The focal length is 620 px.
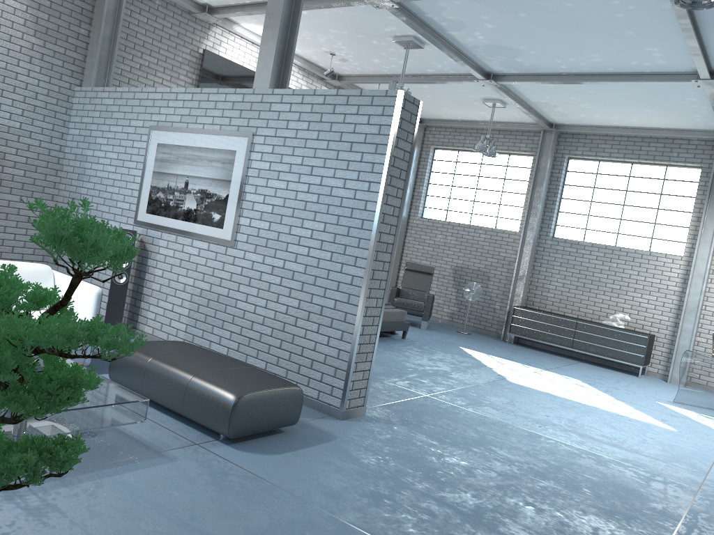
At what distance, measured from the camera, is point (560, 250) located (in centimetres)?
1107

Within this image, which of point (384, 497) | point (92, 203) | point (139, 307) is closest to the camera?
point (384, 497)

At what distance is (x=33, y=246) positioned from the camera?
279 inches

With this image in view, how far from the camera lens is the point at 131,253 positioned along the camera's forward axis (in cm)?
137

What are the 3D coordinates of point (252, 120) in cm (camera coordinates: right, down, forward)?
(-92, -129, 543)

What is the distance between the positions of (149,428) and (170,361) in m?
0.51

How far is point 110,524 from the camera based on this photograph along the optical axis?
260 centimetres

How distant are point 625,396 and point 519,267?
12.6 feet

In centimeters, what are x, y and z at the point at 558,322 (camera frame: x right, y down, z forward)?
(342, 94, 1050)

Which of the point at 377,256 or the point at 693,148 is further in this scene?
the point at 693,148

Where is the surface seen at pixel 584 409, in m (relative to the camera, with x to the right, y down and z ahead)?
(2.43, 1.52, 6.60)

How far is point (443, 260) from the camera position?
1243 centimetres

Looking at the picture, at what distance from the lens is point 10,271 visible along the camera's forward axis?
1.51m

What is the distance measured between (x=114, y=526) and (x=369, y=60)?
7941 mm

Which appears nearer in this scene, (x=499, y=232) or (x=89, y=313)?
(x=89, y=313)

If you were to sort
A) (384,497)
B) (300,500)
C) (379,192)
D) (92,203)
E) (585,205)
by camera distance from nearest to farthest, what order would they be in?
(300,500), (384,497), (379,192), (92,203), (585,205)

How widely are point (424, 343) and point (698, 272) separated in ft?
14.6

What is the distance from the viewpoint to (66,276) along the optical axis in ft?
16.1

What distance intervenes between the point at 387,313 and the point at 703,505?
16.7 ft

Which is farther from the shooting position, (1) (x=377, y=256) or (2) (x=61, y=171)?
(2) (x=61, y=171)

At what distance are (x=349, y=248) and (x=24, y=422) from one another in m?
2.48

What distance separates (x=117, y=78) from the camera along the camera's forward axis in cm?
754

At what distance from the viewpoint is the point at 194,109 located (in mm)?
5886
